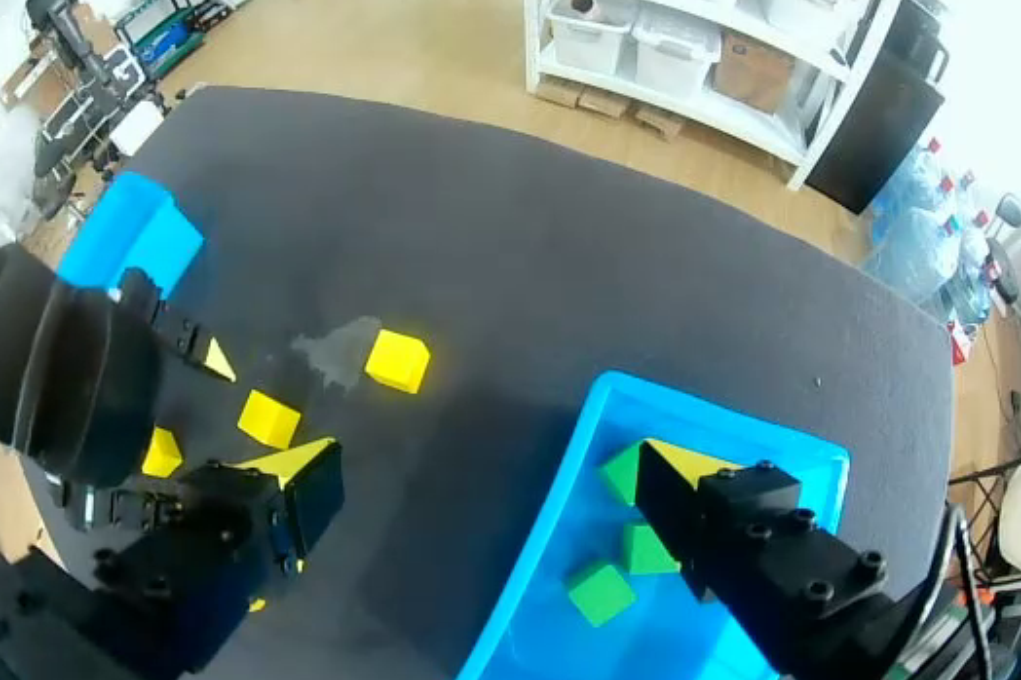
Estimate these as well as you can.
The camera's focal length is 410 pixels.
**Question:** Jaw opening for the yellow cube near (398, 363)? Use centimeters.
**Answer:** 3.7

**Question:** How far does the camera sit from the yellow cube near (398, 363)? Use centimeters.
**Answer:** 25.2

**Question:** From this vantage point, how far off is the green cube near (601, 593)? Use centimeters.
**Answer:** 17.8

